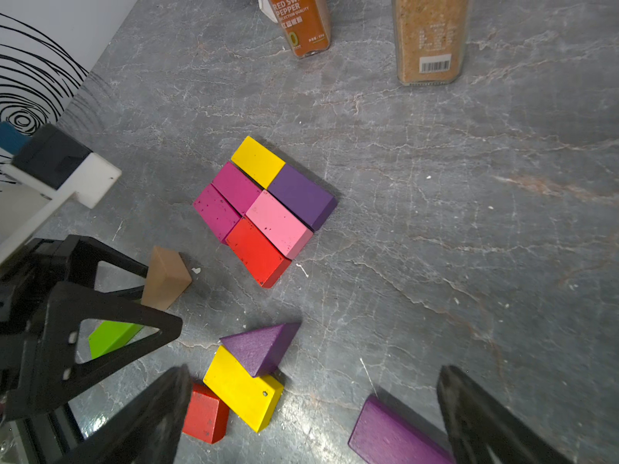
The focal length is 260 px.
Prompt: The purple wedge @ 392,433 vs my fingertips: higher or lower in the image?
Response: lower

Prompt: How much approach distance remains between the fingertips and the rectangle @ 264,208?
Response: approximately 0.155 metres

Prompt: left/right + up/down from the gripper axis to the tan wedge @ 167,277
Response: 0.135 metres to the left, then 0.053 metres down

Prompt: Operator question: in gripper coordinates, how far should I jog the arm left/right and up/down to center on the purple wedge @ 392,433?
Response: 0.046 metres to the right, then 0.082 metres down

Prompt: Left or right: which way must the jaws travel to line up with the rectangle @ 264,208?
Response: left

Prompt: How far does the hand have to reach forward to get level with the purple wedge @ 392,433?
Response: approximately 0.026 metres

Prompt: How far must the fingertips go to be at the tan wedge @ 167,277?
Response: approximately 0.196 metres

